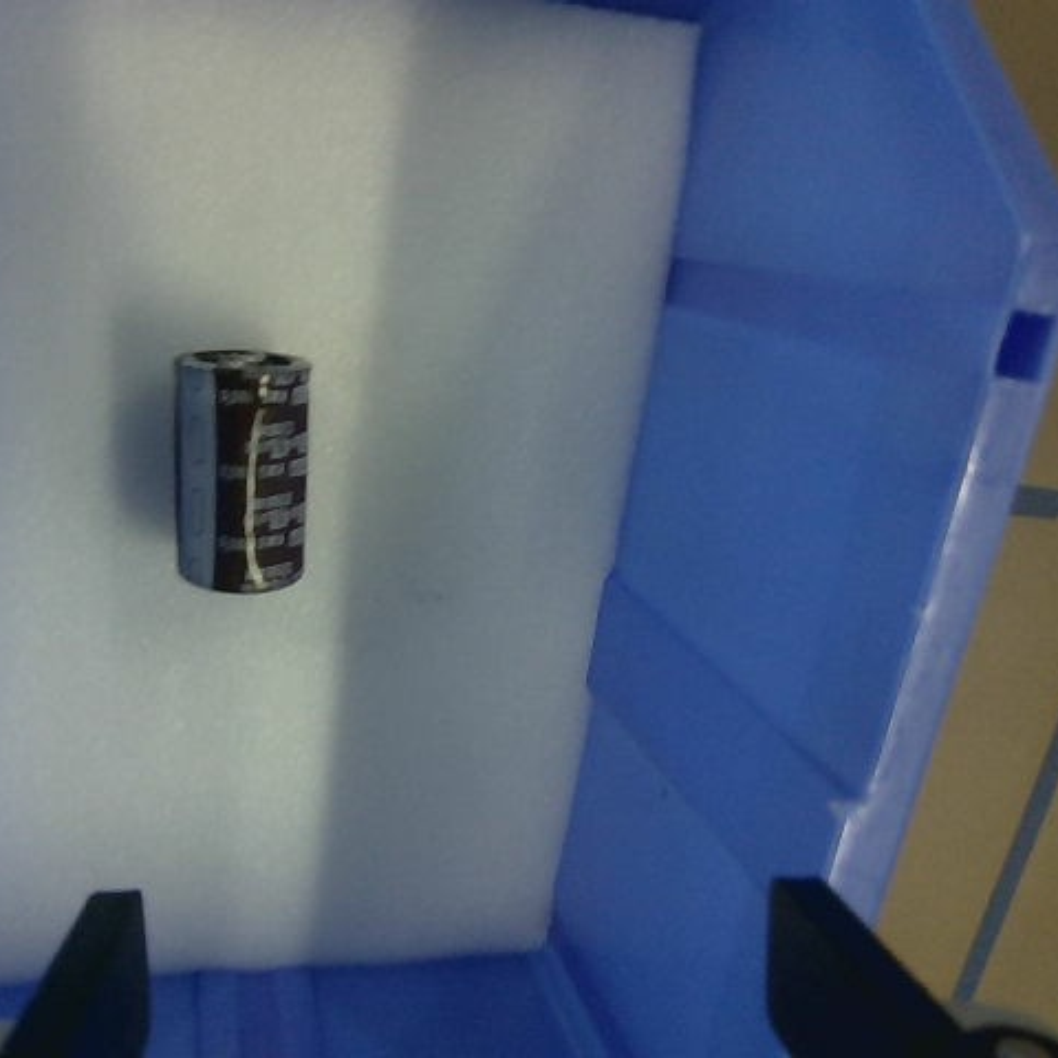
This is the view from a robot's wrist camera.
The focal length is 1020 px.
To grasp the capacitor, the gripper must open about 2.9 centimetres.
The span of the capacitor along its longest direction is 5.5 centimetres.
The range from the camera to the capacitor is 22.4 centimetres.
